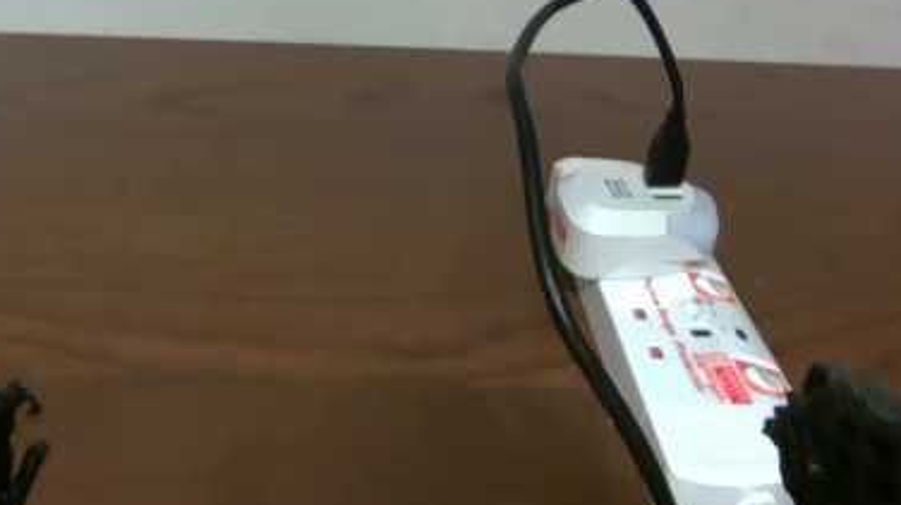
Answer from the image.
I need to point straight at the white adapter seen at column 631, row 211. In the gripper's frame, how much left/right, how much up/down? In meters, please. Right: 0.105 m, down: 0.086 m.
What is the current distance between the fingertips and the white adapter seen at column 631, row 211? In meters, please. 0.262 m.
